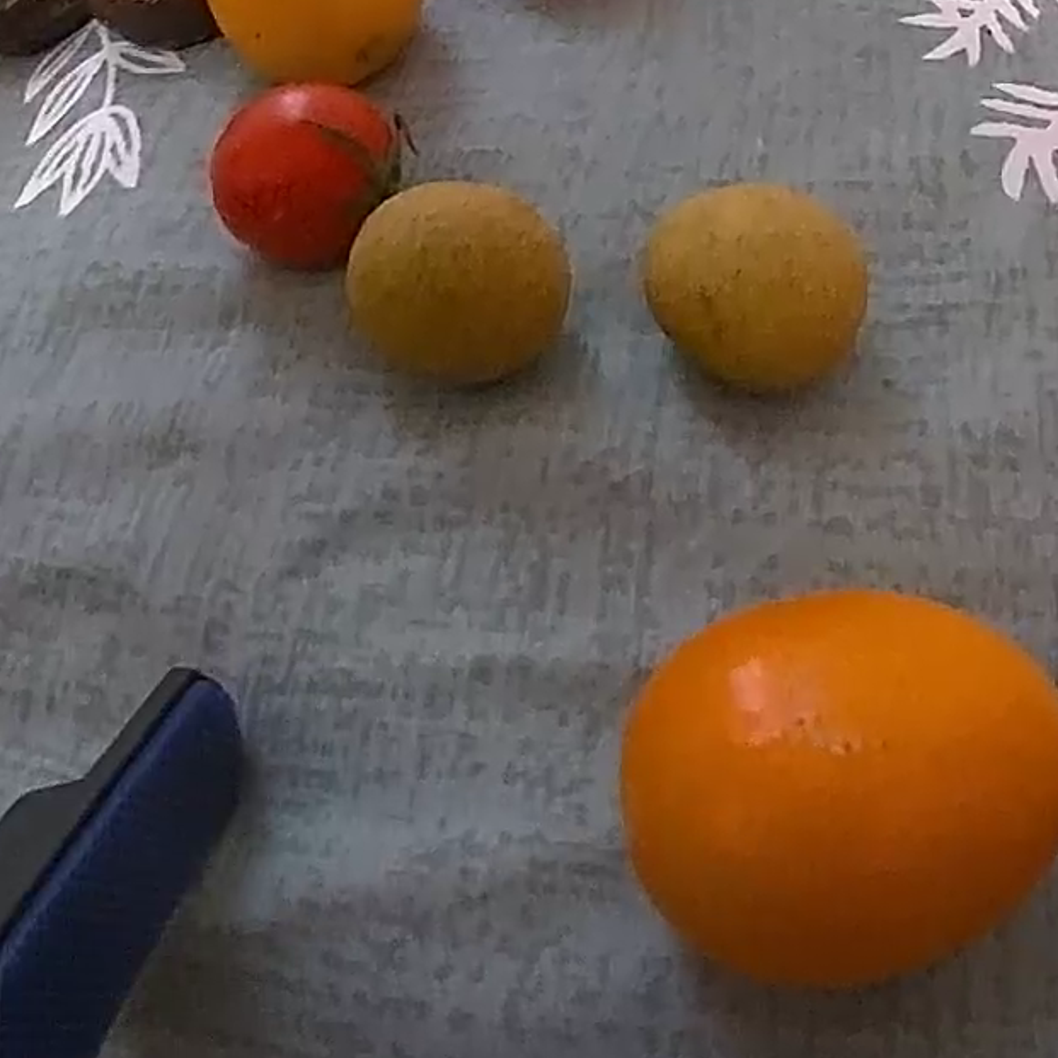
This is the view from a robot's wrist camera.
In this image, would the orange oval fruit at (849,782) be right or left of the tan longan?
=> Right.
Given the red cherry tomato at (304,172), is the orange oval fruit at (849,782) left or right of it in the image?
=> Right.
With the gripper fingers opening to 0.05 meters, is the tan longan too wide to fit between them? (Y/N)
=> N.
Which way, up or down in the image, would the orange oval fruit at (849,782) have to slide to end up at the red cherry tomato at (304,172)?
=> Up.
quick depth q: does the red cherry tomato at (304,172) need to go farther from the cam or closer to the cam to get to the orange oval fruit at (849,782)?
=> Closer.
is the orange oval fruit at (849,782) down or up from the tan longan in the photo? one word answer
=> Down.
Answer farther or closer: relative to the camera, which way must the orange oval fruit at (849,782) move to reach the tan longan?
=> Farther.
